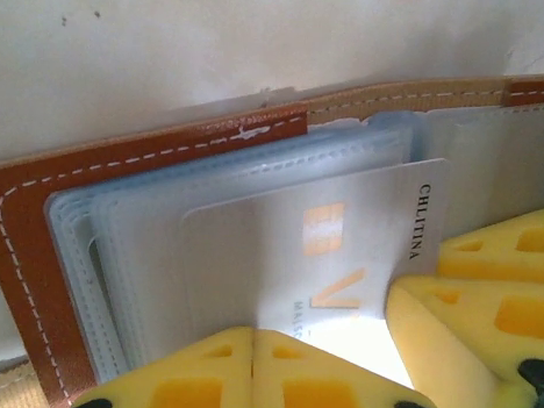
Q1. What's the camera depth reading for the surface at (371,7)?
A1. 0.083 meters

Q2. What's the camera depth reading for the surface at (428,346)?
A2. 0.089 meters

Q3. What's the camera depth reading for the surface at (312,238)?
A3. 0.088 meters

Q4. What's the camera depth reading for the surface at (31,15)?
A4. 0.060 meters

